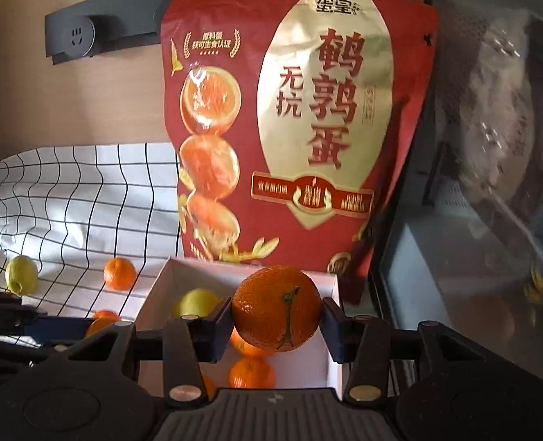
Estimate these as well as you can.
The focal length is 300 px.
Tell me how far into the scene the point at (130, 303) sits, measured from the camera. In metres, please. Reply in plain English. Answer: The z-distance from the camera to the point at (130, 303) is 0.359 metres.
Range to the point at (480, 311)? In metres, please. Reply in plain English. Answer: Along the camera's viewing axis, the point at (480, 311) is 0.204 metres out.
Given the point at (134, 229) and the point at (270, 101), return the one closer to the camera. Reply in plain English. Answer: Between the point at (134, 229) and the point at (270, 101), the one closer to the camera is the point at (270, 101).
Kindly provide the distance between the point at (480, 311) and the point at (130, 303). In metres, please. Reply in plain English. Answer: Between the point at (480, 311) and the point at (130, 303), the distance is 0.395 metres.
